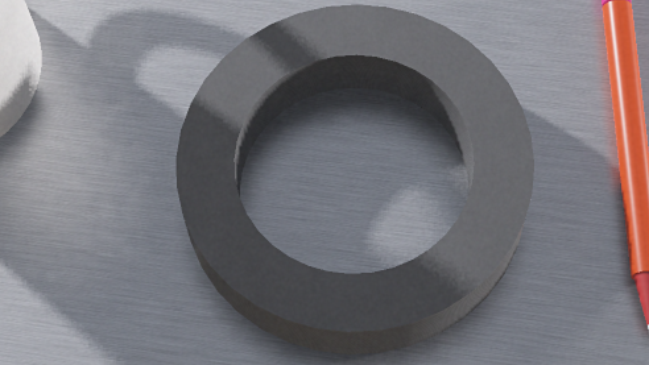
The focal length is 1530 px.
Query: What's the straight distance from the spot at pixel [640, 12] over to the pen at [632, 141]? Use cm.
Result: ~5.5 cm
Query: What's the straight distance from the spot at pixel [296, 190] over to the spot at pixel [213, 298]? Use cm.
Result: ~4.6 cm
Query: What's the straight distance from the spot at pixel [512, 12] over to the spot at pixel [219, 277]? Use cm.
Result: ~14.4 cm
